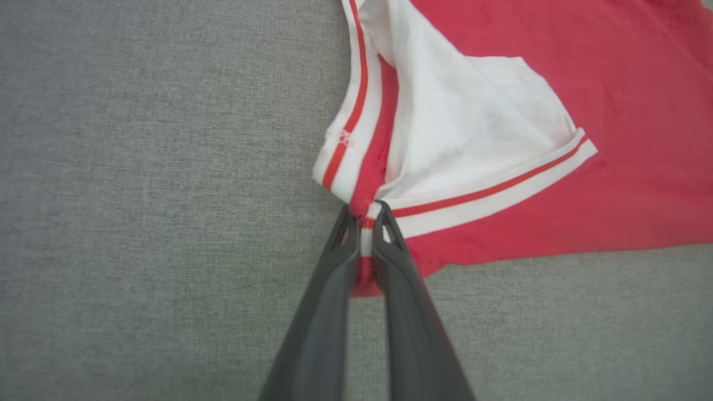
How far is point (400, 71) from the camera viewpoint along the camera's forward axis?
0.392 ft

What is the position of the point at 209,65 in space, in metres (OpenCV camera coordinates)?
(-0.075, -0.064, 0.135)

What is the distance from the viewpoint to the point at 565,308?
14.2 cm

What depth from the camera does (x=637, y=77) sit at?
192mm

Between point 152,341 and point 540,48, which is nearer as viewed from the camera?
point 152,341

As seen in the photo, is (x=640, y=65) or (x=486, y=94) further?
(x=640, y=65)

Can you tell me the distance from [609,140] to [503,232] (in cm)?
10.9

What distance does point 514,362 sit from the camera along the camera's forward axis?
0.436 ft

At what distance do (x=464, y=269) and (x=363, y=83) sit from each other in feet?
0.341

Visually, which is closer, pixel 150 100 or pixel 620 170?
pixel 150 100

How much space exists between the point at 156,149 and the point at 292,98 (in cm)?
6.7

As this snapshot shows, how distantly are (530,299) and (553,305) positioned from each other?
15mm

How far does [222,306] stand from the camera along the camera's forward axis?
114 mm

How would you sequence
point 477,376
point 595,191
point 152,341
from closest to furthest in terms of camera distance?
point 152,341, point 477,376, point 595,191

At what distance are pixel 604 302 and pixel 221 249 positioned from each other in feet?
0.668

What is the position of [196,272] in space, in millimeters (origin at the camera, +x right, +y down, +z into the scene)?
(-68, 34, 115)

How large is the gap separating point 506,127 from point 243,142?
0.423ft

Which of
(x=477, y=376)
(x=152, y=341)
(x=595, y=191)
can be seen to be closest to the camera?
(x=152, y=341)

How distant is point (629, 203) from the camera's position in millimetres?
161

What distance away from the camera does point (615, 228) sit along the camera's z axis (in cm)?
15.7

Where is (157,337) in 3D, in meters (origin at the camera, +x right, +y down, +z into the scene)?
(-0.082, 0.060, 0.108)

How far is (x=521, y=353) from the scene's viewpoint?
0.134m

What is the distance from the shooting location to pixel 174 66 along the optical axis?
0.434 feet
